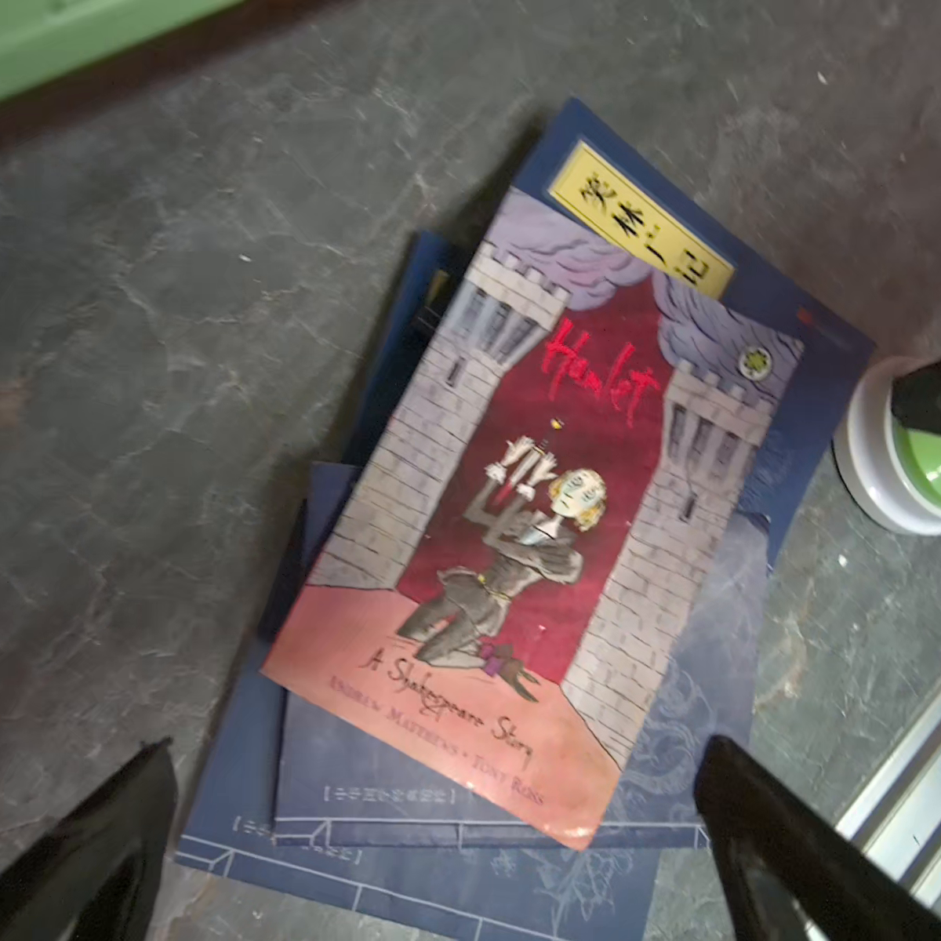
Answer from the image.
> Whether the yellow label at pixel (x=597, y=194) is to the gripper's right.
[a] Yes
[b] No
a
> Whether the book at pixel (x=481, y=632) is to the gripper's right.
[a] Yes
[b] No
a
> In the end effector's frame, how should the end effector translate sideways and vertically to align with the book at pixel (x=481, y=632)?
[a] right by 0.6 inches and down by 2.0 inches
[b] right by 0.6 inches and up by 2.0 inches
a
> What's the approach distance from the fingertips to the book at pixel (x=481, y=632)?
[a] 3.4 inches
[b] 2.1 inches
a
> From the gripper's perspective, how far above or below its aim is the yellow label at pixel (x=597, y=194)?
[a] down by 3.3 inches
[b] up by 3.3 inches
b
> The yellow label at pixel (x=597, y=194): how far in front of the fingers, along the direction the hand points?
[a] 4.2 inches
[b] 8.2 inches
b
